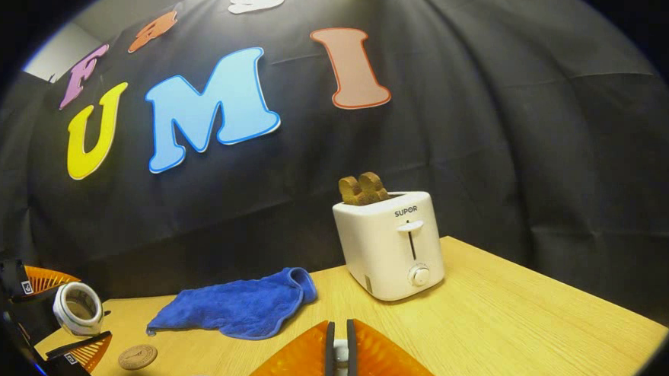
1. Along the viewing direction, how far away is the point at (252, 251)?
about 56.1 cm
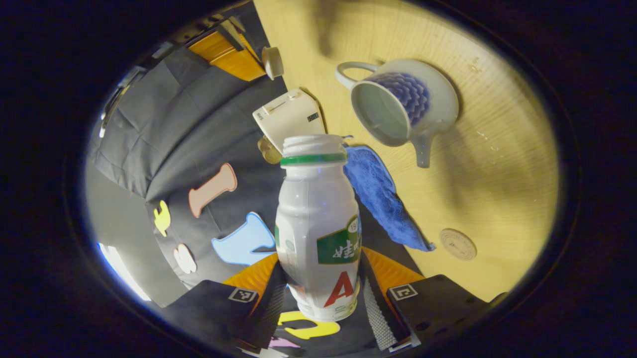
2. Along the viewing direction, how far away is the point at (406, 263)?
about 45.9 cm
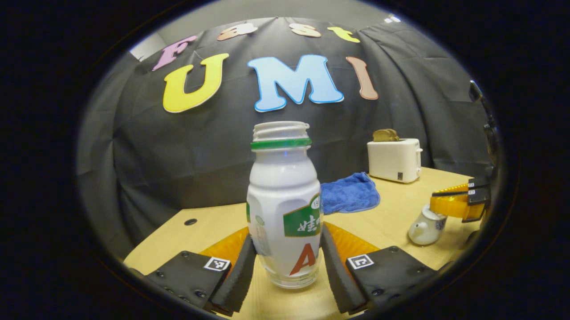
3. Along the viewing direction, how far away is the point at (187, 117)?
about 46.5 cm
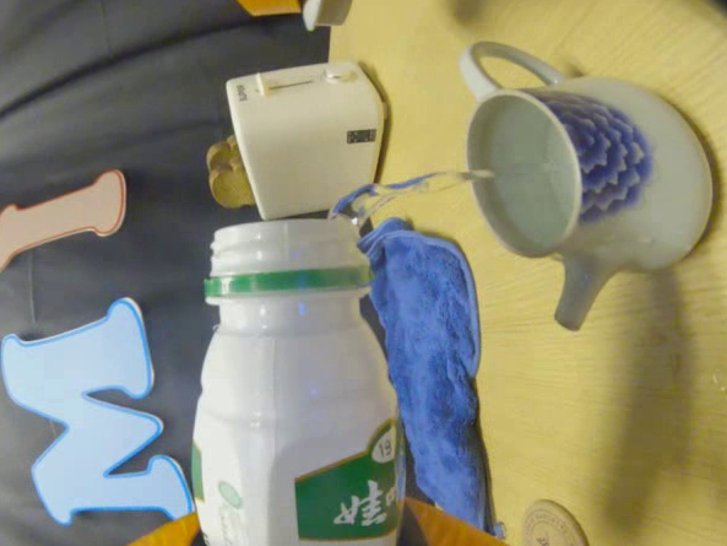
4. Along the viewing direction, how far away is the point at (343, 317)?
about 8.8 cm
